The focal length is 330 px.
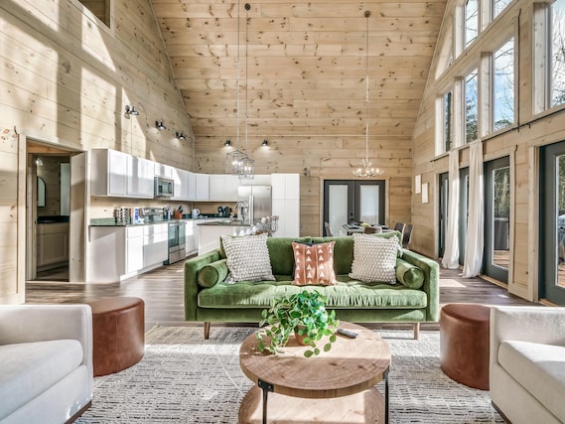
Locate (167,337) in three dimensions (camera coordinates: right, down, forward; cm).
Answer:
(-106, 115, 302)

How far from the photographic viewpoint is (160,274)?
5.70 meters

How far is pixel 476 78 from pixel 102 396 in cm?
700

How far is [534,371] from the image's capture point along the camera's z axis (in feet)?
4.98

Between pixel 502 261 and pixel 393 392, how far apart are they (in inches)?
159

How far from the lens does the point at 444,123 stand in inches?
281

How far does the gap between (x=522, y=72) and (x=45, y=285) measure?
739cm

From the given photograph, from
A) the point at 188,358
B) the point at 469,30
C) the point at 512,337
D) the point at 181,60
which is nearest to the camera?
the point at 512,337

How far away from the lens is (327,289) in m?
2.85

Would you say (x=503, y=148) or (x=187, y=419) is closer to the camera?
(x=187, y=419)

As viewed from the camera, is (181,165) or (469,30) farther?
(181,165)

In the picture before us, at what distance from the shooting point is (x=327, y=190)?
918cm

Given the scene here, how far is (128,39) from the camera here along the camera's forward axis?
5903 mm

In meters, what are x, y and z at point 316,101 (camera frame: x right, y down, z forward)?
(0.84, -2.74, 8.09)

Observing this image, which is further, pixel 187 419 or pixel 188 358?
pixel 188 358

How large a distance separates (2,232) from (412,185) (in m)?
8.54

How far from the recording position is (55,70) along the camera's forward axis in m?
4.39

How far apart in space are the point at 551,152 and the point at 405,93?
4.49 m

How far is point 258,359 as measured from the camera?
165 centimetres

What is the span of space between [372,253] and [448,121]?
17.2 ft

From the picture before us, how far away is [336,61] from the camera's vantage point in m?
7.11

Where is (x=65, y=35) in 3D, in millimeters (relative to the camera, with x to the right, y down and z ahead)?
(-2986, -2429, 4519)

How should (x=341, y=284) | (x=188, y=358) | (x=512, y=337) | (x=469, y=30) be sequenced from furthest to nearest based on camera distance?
(x=469, y=30), (x=341, y=284), (x=188, y=358), (x=512, y=337)
